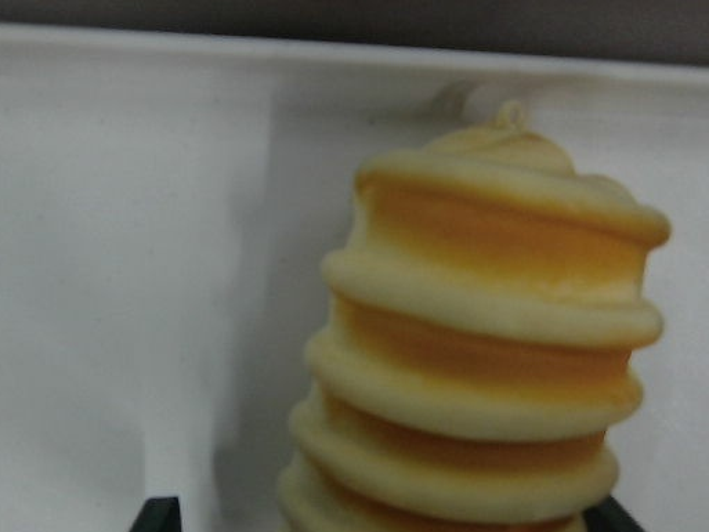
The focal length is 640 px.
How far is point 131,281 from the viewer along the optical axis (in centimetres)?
13.6

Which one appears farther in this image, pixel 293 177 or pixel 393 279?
pixel 293 177

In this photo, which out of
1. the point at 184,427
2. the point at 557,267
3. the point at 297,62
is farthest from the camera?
the point at 184,427

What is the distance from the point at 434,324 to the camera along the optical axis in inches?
3.93

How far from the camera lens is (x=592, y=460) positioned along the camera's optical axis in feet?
0.363

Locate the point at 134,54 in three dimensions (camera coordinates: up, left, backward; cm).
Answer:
(4.0, 4.2, -12.1)

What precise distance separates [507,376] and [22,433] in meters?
0.111

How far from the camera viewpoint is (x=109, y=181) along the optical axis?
130 mm

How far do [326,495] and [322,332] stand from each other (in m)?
0.030

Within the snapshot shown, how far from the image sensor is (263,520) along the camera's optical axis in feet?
0.503

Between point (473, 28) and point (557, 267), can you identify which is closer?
point (557, 267)

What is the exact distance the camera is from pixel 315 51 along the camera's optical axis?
12.1 cm

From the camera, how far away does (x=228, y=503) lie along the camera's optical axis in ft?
0.498

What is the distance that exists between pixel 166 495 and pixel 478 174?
10.6 cm

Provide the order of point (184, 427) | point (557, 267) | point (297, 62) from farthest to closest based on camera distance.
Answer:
1. point (184, 427)
2. point (297, 62)
3. point (557, 267)

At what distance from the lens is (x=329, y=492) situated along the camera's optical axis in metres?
0.116

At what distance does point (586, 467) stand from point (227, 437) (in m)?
0.078

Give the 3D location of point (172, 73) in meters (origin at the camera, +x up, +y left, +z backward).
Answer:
(0.037, 0.035, -0.124)

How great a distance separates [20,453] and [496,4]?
0.143m

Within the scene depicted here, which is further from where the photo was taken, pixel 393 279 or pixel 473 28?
pixel 473 28

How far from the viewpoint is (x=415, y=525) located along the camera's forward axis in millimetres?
109

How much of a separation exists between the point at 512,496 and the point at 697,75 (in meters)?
0.088

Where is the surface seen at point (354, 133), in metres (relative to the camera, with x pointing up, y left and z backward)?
(0.027, 0.000, -0.130)
